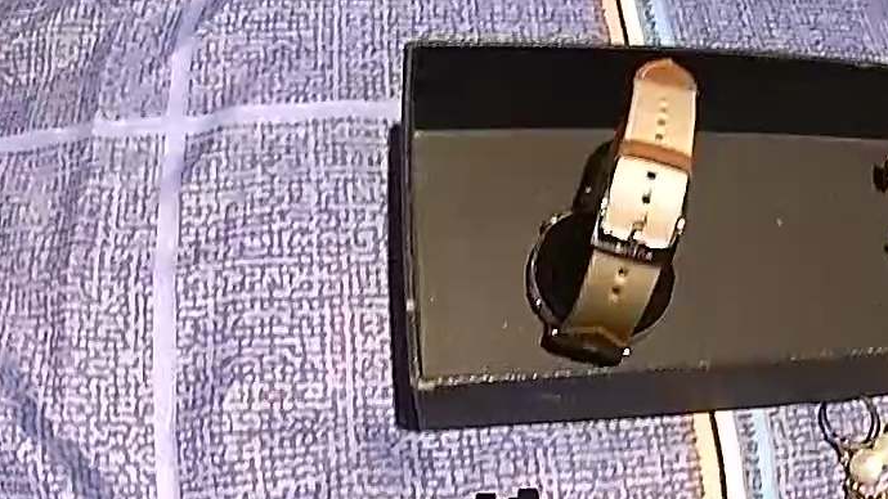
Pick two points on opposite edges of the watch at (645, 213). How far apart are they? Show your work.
Real size: about 2.0 cm
Edges: (598, 198), (682, 226)
Size in pixels = sqrt((682 - 598)^2 + (226 - 198)^2) = 89 px
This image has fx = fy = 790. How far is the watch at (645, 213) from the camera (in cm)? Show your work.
Depth = focal length * real size / size in pixels = 790 * 2.0 / 89 = 17.8 cm
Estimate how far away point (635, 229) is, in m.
0.173
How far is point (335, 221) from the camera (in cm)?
22.1
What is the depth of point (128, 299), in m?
0.203
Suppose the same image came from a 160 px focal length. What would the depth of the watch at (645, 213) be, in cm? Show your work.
Depth = focal length * real size / size in pixels = 160 * 2.0 / 89 = 3.6 cm
